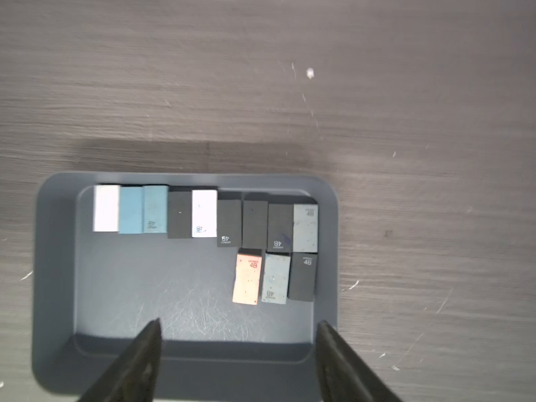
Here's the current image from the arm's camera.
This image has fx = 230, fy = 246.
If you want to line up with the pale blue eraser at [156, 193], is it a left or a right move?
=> Hmm, left.
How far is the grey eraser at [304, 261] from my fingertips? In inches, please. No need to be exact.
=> 6 in from the fingertips.
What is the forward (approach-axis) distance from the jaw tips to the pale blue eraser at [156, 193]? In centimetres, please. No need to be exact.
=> The pale blue eraser at [156, 193] is 14 cm ahead.
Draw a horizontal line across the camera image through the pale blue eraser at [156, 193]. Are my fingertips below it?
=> Yes.
